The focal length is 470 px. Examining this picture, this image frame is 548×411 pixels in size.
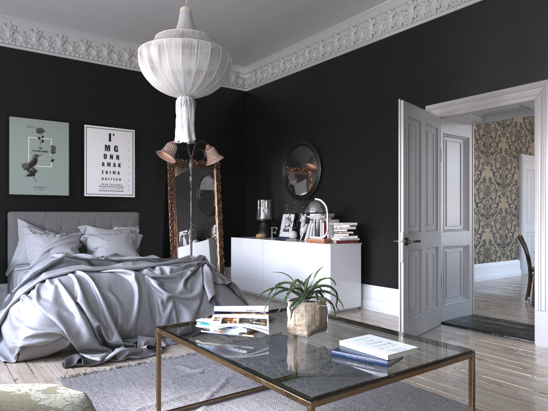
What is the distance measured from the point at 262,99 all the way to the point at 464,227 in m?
4.15

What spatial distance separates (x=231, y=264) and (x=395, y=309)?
299 centimetres

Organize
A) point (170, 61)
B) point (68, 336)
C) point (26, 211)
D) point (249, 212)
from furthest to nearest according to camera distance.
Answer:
point (249, 212), point (26, 211), point (68, 336), point (170, 61)

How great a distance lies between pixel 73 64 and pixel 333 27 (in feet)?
12.4

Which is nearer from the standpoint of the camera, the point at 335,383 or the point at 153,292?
the point at 335,383

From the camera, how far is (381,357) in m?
2.15

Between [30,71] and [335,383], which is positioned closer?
[335,383]

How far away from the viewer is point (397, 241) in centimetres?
468

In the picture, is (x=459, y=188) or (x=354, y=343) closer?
(x=354, y=343)

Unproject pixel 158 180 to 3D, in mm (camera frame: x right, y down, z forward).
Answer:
(-1870, -557, 7694)

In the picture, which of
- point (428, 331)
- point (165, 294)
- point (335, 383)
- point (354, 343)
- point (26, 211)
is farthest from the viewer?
point (26, 211)

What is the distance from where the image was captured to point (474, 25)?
16.7ft

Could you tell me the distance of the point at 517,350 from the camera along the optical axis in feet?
14.4

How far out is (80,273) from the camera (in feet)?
15.2

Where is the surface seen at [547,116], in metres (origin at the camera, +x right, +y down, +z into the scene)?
(2.57, -0.93, 4.47)

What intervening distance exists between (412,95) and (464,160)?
40.4 inches

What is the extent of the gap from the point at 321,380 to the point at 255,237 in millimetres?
5985

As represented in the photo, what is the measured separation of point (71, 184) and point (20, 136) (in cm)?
92

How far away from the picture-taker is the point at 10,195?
21.0ft

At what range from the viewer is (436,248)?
5342 millimetres

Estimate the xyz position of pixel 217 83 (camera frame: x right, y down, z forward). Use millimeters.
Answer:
(-469, -1090, 3942)

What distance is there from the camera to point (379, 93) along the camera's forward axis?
6.17 meters

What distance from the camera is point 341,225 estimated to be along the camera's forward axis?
20.4 ft
